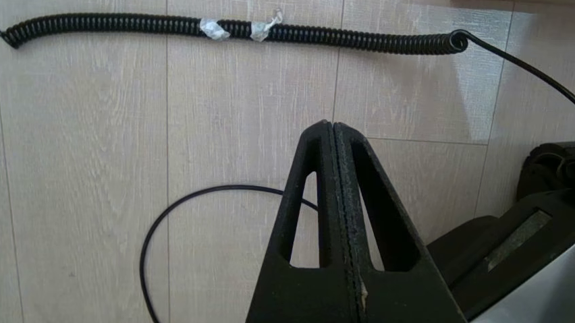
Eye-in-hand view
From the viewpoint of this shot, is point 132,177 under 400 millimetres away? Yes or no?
No
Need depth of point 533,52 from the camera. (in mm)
506 millimetres
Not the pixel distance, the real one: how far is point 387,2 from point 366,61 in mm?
70 millimetres
